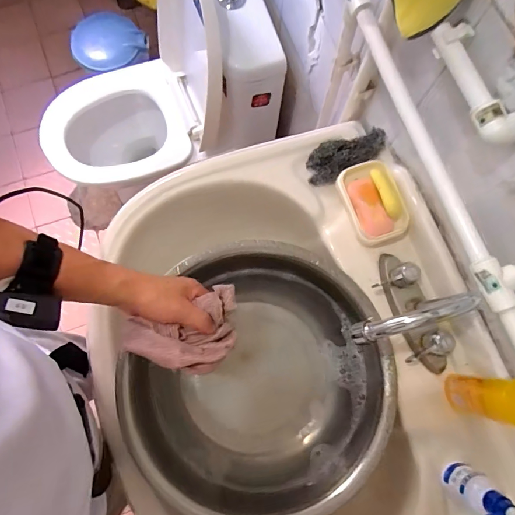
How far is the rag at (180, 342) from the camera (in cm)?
46.7
